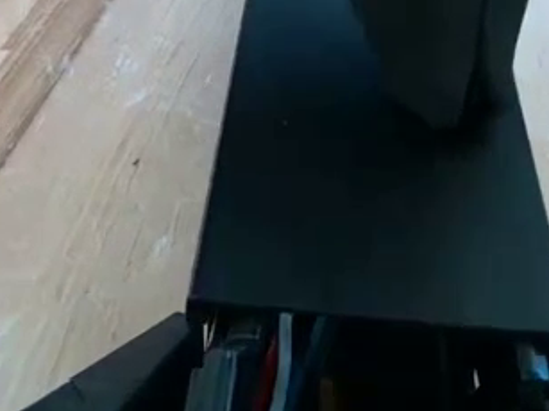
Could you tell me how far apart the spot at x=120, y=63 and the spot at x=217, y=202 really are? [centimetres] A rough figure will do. 10 centimetres
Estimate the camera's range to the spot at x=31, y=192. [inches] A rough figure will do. 6 inches
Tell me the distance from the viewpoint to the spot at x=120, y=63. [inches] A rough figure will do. 7 inches
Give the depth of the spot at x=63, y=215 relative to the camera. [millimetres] 137 millimetres
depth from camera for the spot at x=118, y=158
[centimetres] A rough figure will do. 15 centimetres
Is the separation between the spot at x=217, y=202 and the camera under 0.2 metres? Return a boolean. true
